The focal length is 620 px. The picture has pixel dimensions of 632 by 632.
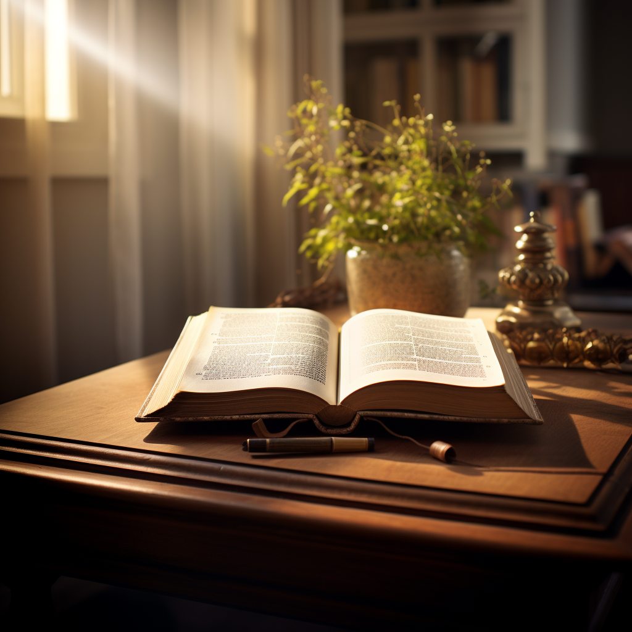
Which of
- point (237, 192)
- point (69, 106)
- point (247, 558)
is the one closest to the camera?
point (247, 558)

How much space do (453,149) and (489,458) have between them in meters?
0.67

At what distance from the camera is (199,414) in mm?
651

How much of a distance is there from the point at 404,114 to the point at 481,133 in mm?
387

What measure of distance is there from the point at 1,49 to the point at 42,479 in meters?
1.06

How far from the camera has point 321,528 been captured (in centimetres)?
49

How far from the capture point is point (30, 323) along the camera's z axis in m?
1.32

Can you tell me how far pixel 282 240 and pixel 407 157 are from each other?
0.98m

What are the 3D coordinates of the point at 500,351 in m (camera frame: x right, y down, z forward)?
(0.24, 0.05, 0.79)

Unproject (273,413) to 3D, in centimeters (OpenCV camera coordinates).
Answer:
(-5, 10, 65)

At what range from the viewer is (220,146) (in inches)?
74.7

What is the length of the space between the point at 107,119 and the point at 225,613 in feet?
3.88

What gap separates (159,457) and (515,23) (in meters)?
2.85

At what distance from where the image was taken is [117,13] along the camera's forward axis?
1461 mm

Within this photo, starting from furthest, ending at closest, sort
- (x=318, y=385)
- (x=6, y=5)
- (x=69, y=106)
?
(x=69, y=106), (x=6, y=5), (x=318, y=385)

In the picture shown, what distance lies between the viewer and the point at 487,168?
10.2 feet

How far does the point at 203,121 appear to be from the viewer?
178 cm

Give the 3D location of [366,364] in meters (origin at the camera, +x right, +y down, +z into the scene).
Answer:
(0.06, 0.06, 0.71)

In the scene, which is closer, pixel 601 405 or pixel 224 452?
pixel 224 452

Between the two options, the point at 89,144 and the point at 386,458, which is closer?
the point at 386,458

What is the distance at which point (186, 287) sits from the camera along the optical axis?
1818 millimetres

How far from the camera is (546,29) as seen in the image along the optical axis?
3.78 m

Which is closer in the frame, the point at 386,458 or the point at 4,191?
the point at 386,458
